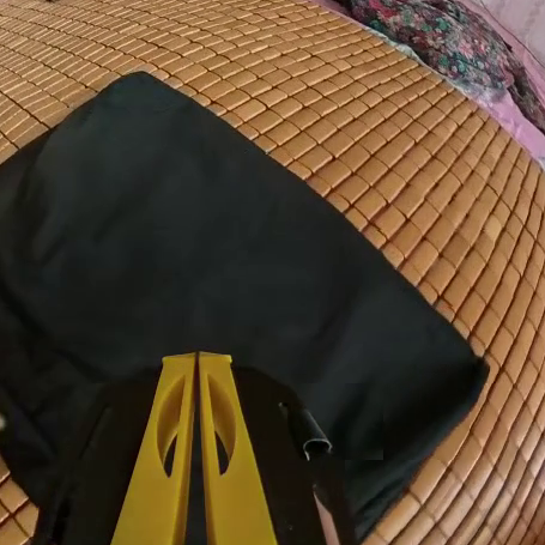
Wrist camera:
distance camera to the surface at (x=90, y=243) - 227 millimeters
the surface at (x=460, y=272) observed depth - 305 millimeters
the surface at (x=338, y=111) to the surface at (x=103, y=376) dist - 357 millimeters
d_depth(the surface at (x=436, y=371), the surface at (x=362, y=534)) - 60 millimeters
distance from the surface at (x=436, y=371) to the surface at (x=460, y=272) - 110 millimeters
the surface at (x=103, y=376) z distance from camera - 189 millimeters
